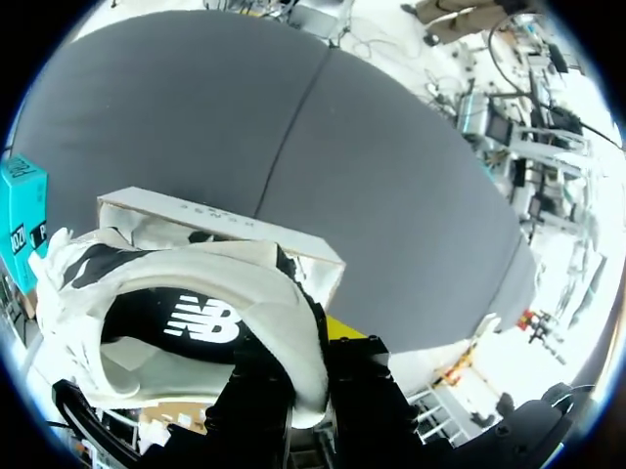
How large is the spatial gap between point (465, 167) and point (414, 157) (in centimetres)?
19.9

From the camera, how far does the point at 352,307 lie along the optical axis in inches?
18.10

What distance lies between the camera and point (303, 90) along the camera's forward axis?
27.7 cm

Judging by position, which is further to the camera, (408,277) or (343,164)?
(408,277)

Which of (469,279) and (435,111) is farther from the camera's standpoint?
(469,279)

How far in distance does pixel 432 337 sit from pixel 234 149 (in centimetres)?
87.3

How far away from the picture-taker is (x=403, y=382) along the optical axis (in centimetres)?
252.5

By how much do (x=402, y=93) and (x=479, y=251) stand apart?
0.577m

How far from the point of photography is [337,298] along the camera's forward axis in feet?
1.434

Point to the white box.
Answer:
(197, 209)

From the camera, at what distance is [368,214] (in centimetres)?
38.6

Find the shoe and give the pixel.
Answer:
(197,294)

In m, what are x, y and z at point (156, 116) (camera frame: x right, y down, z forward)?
(-0.262, -0.206, 0.222)

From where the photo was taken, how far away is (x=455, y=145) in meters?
0.386

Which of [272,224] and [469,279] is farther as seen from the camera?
[469,279]

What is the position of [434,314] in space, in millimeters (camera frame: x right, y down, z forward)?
(411, 253, 585)

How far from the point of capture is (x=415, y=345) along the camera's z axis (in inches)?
24.63

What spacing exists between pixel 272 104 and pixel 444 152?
1.278 ft

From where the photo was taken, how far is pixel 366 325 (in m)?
0.498
